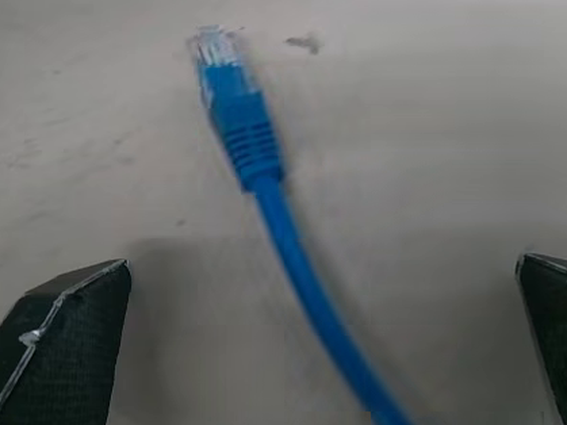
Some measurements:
(1) Give me the range from the camera to the spot at (283, 406).
Solution: Roughly 92mm
(2) Along the viewing direction, how far away is the spot at (43, 405)?
Solution: Roughly 66mm
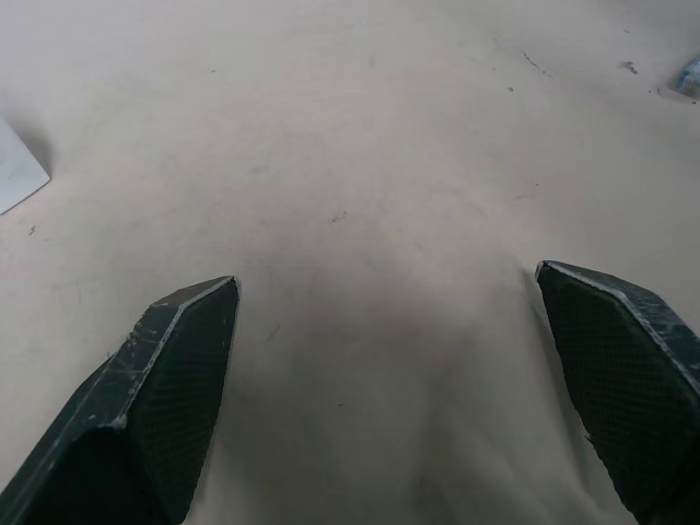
(3) Give me the range from the camera to the spot at (302, 123).
Solution: Roughly 138mm
(4) Along the viewing direction, how far away is the spot at (623, 455)?
Solution: Roughly 69mm
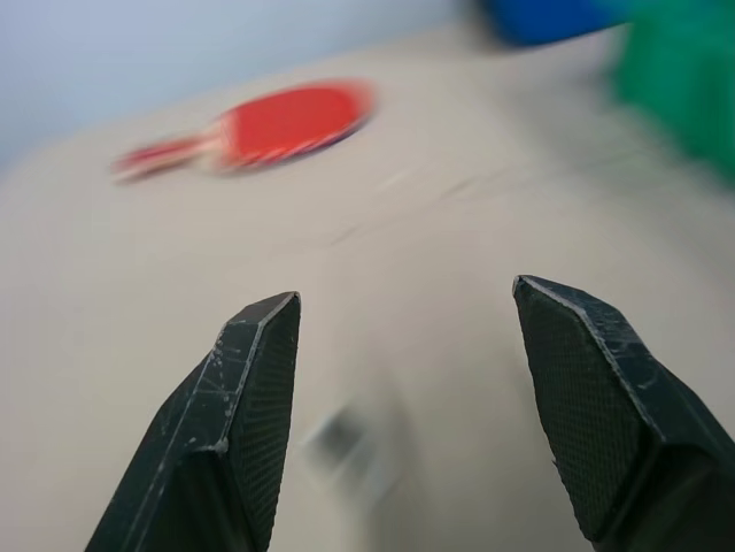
(5) Give me the range from the camera to the spot at (533, 374).
Solution: Roughly 94mm
(6) Along the viewing direction, how far away is the spot at (368, 418)?
Solution: Roughly 163mm
